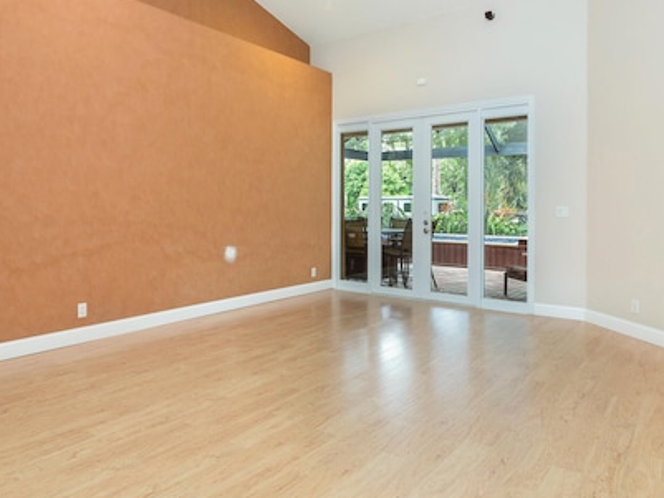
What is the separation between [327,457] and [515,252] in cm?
429

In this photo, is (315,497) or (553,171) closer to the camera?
(315,497)

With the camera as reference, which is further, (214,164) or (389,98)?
(389,98)

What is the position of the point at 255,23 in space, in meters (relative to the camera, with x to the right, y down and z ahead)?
(-1.05, -3.07, 6.48)

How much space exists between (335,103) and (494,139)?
2404 mm

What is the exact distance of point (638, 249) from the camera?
4.97 metres

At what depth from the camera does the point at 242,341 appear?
15.0 feet

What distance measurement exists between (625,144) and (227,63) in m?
4.26

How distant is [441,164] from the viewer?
21.2 feet

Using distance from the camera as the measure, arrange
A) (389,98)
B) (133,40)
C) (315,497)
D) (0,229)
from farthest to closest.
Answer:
(389,98)
(133,40)
(0,229)
(315,497)

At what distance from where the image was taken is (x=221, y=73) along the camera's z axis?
5.55 meters

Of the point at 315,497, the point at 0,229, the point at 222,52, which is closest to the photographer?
the point at 315,497

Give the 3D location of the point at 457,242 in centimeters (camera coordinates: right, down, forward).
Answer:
(156, -11, 647)

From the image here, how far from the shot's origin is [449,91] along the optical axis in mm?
6339

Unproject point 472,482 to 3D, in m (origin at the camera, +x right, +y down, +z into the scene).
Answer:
(0.61, 1.02, 2.34)

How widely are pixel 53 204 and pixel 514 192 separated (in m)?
4.91

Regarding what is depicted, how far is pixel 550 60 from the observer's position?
5.67 m

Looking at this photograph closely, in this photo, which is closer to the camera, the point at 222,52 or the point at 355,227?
the point at 222,52

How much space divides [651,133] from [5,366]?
584 centimetres

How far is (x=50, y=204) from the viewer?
13.2 feet

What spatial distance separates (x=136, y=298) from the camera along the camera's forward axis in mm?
4832

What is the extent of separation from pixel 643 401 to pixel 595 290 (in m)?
2.35

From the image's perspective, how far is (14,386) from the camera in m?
3.29
